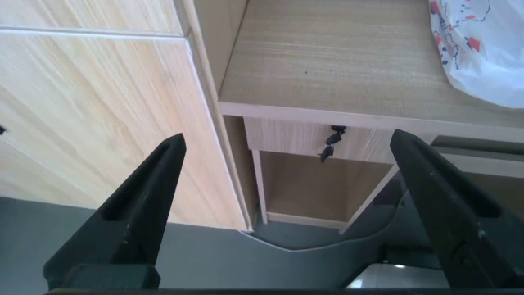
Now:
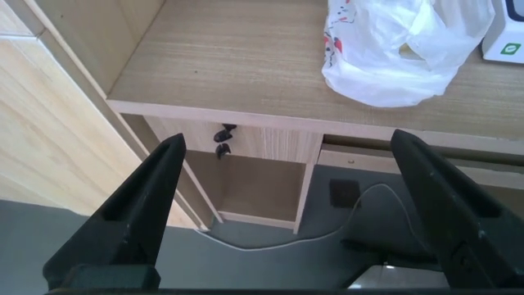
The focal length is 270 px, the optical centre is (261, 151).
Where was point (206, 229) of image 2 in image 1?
[251, 230]
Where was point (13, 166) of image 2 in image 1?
[79, 170]
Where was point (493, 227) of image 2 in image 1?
on the gripper
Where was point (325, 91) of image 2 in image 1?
[447, 92]
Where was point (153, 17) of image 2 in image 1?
[243, 15]
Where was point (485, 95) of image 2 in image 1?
out of view
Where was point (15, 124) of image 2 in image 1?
[106, 127]
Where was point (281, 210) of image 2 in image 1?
[332, 210]
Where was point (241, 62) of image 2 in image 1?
[350, 62]
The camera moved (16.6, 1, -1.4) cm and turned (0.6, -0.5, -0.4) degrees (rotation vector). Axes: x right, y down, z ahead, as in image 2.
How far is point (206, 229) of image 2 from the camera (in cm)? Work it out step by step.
In image 1: (251, 230)
Lens distortion: small
Without the rotation = (251, 230) rotated by (-0.6, 0.5, 0.4) degrees = (253, 233)
Disparity in x = 253 - 206 = 47 px
Pixels from centre = 253 - 261 = -8 px
Depth = (focal length * move right - pixels from centre * move ahead) / disparity = (270 * 16.6 - (-8) * (-1.4)) / 47 = (4482 - 11.2) / 47 = 4470.8 / 47 = 95.1 cm
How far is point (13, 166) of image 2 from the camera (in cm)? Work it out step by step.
In image 1: (79, 170)
Lens distortion: small
Without the rotation = (79, 170) rotated by (-0.6, 0.5, 0.4) degrees = (82, 171)
Disparity in x = 82 - 13 = 69 px
Pixels from centre = 82 - 261 = -179 px
Depth = (focal length * move right - pixels from centre * move ahead) / disparity = (270 * 16.6 - (-179) * (-1.4)) / 69 = (4482 - 250.6) / 69 = 4231.4 / 69 = 61.3 cm
